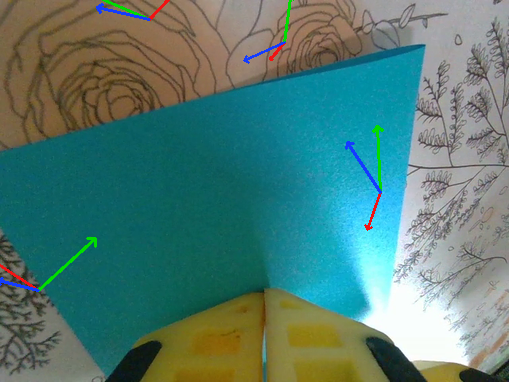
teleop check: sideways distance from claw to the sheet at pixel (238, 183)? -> Left by 0.6 centimetres
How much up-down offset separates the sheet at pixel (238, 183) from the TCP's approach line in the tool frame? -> Up by 4.3 centimetres
